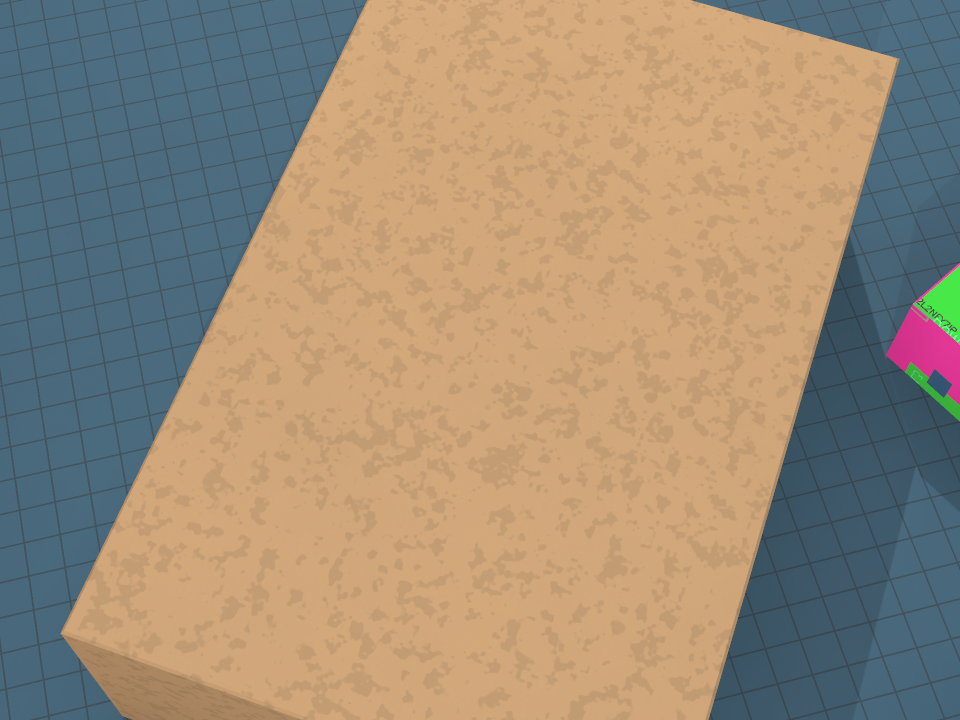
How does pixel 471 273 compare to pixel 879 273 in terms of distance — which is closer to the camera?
pixel 471 273

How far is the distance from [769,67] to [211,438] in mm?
199

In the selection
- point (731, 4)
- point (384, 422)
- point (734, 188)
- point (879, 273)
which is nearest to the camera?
point (384, 422)

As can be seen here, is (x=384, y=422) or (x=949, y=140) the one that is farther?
(x=949, y=140)

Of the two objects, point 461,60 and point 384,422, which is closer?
point 384,422

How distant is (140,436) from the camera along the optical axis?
0.516 m

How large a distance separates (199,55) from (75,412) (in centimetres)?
14.6

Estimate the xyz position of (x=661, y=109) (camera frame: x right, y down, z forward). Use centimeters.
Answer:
(5.3, -7.4, 47.3)

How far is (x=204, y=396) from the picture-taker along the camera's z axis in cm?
43.0

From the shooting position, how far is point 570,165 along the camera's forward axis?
464mm

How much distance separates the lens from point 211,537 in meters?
0.412

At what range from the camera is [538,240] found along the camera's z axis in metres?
0.453

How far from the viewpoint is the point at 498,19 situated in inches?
19.20

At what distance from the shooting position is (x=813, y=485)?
1.677 ft

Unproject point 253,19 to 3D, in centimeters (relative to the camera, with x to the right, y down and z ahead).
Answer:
(-8.3, -12.5, 59.2)

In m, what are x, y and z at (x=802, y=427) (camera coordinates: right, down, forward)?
(0.104, 0.022, 0.520)

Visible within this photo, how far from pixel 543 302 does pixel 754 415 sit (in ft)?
0.214

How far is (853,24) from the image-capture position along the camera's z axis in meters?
0.594

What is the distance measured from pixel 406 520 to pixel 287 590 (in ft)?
0.115

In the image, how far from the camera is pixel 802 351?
0.438m

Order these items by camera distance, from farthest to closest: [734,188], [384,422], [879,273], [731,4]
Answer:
[731,4]
[879,273]
[734,188]
[384,422]

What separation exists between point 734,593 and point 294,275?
14.8 cm

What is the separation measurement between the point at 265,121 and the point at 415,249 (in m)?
0.144
